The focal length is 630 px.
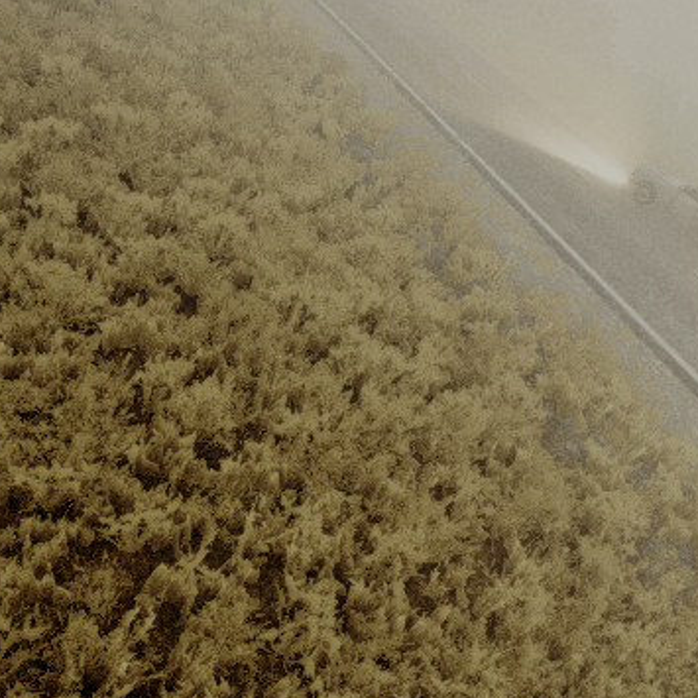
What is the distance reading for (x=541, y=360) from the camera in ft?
26.6

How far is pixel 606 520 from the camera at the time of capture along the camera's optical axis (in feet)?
21.1

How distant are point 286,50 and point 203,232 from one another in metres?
7.99

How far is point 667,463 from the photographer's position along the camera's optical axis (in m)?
7.62

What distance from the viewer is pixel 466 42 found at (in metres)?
23.3

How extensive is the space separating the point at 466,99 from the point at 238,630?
1504 cm

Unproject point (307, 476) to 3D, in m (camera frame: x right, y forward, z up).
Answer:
(-0.31, 5.67, -1.03)

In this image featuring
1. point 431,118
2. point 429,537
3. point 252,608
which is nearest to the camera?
point 252,608

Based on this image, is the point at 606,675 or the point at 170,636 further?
the point at 606,675

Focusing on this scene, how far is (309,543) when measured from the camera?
5362 mm

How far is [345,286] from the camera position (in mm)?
7777

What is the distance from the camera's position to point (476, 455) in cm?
652

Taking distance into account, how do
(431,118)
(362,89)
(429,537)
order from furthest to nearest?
(431,118) → (362,89) → (429,537)

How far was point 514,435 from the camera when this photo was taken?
6.62 m

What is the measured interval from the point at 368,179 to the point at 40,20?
575cm

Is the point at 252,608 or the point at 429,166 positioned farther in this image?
the point at 429,166

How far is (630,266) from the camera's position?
1178cm

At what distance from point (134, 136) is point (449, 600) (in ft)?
22.4

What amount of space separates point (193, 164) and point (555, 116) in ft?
48.3

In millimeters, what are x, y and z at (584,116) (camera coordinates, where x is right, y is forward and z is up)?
(8895, 21796, 8742)

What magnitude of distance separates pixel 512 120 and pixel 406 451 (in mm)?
13222

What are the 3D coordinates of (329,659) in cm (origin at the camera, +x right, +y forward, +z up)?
(-9, 474, -207)

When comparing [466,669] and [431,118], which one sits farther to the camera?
[431,118]
